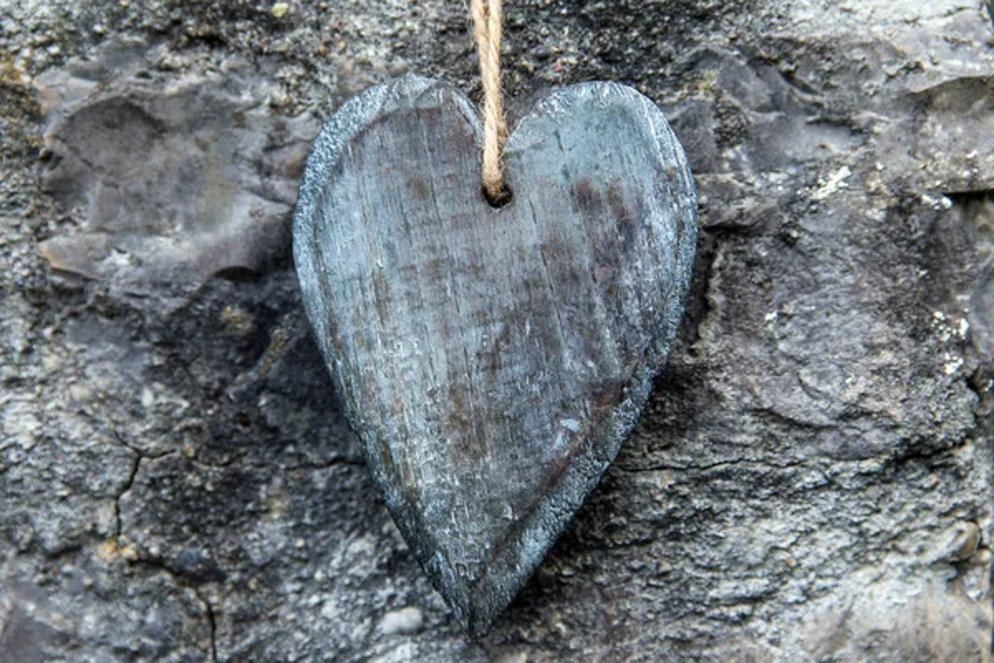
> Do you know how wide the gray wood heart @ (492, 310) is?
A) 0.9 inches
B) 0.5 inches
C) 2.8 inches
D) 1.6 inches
C) 2.8 inches
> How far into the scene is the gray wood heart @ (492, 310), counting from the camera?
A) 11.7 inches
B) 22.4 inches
A) 11.7 inches
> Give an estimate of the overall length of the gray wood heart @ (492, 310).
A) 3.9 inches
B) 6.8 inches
A) 3.9 inches
